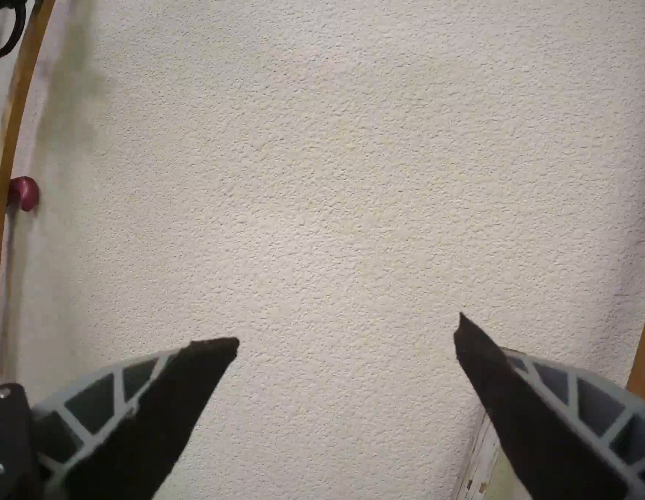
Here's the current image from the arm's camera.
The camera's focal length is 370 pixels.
Q: 10 centimetres — is the spot at (408, 249) closer than that to the camera?
A: no
Q: Find the depth of the spot at (635, 63). Use cm.
A: 22.6
Q: Give an estimate of the distance between the spot at (635, 63) and the spot at (381, 309). Use cm.
A: 28.1
Q: Where along the depth axis is the spot at (432, 293), counting from the camera in cm?
A: 28.0
Q: Estimate how far from the lens the spot at (507, 465) is. Use cm.
A: 25.8
Q: Checking: how far is the spot at (351, 266) from my camera right now in cm?
A: 30.1
Q: What depth does the camera see the spot at (381, 309) at in cm?
A: 29.3
Q: Need depth of the spot at (525, 332) from the camera. Use cm.
A: 25.7
